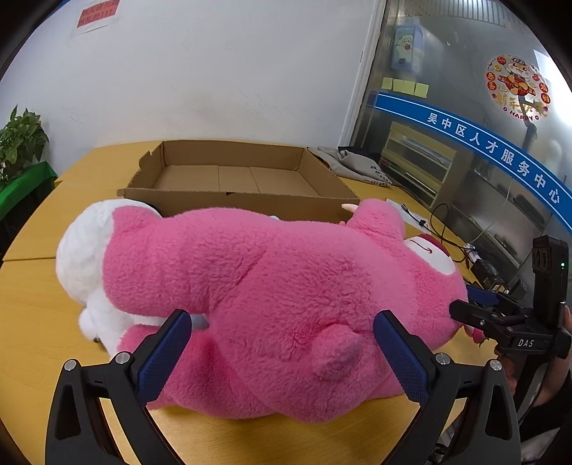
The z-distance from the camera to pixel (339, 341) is 95mm.
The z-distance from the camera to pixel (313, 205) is 396mm.
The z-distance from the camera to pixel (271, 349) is 105mm.
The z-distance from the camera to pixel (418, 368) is 61mm.
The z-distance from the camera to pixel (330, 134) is 1113mm.
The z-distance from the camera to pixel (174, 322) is 93mm.
